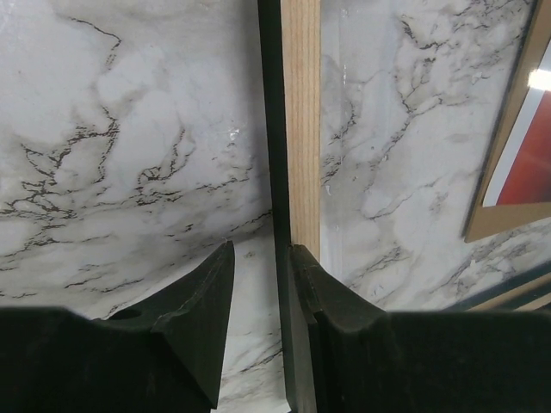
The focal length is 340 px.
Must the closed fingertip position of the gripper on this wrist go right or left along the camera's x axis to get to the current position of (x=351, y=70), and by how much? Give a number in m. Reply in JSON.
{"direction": "right", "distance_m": 0.039}

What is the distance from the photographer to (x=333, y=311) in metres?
0.076

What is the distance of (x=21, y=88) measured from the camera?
0.340ft

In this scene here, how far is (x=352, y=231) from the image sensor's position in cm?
19.2

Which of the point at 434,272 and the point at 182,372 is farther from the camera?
the point at 434,272

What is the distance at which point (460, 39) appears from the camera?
0.165 m

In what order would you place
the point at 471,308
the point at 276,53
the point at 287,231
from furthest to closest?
the point at 471,308, the point at 287,231, the point at 276,53

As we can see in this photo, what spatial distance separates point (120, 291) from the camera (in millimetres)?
147

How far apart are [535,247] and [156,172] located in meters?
0.327

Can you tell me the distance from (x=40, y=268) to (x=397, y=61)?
17.6cm

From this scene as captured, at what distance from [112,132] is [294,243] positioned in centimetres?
8.7

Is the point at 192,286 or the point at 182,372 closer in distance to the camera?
the point at 182,372

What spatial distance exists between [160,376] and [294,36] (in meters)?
0.114

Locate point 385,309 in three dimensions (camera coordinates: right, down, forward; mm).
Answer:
(77, 70, 240)

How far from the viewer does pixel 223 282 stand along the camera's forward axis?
0.109 m

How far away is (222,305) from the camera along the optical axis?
106 millimetres

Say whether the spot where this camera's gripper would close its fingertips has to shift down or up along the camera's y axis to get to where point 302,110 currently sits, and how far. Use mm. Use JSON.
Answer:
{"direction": "up", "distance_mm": 58}

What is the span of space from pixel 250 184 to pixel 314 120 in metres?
0.040

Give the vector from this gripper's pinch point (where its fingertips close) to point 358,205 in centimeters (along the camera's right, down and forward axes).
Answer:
(5.1, -2.2, 3.6)

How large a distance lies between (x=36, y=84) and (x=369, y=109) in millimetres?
133

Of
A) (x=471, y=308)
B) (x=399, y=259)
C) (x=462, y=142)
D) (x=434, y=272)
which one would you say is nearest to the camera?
(x=462, y=142)

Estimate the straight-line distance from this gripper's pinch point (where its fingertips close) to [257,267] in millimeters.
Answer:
27

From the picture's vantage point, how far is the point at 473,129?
197 millimetres

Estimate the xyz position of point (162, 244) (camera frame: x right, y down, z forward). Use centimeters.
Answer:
(-5.0, 1.5, 14.6)

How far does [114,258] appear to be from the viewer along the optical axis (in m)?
0.140

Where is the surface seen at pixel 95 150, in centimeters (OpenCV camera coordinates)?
(-6.5, -2.2, 12.0)

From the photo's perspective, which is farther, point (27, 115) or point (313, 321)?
point (27, 115)
